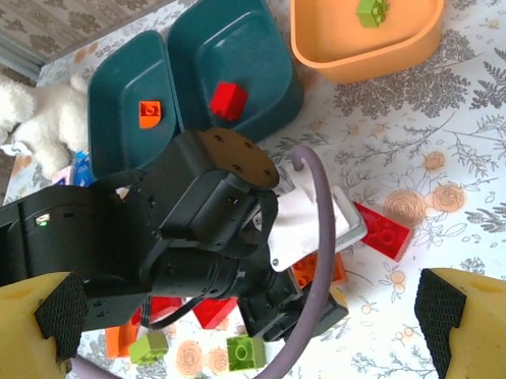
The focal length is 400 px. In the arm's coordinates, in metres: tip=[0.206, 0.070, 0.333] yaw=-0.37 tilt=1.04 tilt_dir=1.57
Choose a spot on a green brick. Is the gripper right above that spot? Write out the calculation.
Green brick: at (373, 7)
Where the gripper would land: (447, 329)
Error right in the picture ≈ 0.003 m
Error up in the picture ≈ 0.337 m
Picture right, in the arm's axes = (cos(yaw), sin(yaw)) = (cos(-0.37), sin(-0.37)) = (0.932, -0.362)
Picture up, in the arm's axes = (-sin(yaw), cos(yaw)) = (0.362, 0.932)
Move = error right × picture right + error up × picture up = 0.003 × (0.932, -0.362) + 0.337 × (0.362, 0.932) = (0.125, 0.313) m
New position = tip + move = (0.206, 0.070) + (0.125, 0.313) = (0.331, 0.383) m
Length of the move = √(0.125² + 0.313²) = 0.337 m
Lined up (within 0.02 m)? 0.337 ≥ 0.02, so no
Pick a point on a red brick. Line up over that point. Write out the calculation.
Red brick: at (228, 100)
Where the gripper would land: (447, 329)
Error right in the picture ≈ -0.197 m
Error up in the picture ≈ 0.279 m
Picture right, in the arm's axes = (cos(yaw), sin(yaw)) = (cos(-0.37), sin(-0.37)) = (0.932, -0.362)
Picture up, in the arm's axes = (-sin(yaw), cos(yaw)) = (0.362, 0.932)
Move = error right × picture right + error up × picture up = -0.197 × (0.932, -0.362) + 0.279 × (0.362, 0.932) = (-0.083, 0.331) m
New position = tip + move = (0.206, 0.070) + (-0.083, 0.331) = (0.123, 0.401) m
Length of the move = √((-0.083)² + 0.331²) = 0.341 m
Lined up before the move (within 0.02 m)? 0.341 ≥ 0.02, so no
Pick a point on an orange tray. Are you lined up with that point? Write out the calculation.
Orange tray: at (366, 69)
Where the gripper would land: (447, 329)
Error right in the picture ≈ -0.018 m
Error up in the picture ≈ 0.254 m
Picture right, in the arm's axes = (cos(yaw), sin(yaw)) = (cos(-0.37), sin(-0.37)) = (0.932, -0.362)
Picture up, in the arm's axes = (-sin(yaw), cos(yaw)) = (0.362, 0.932)
Move = error right × picture right + error up × picture up = -0.018 × (0.932, -0.362) + 0.254 × (0.362, 0.932) = (0.075, 0.243) m
New position = tip + move = (0.206, 0.070) + (0.075, 0.243) = (0.281, 0.313) m
Length of the move = √(0.075² + 0.243²) = 0.254 m
Lined up (within 0.02 m)? 0.254 ≥ 0.02, so no
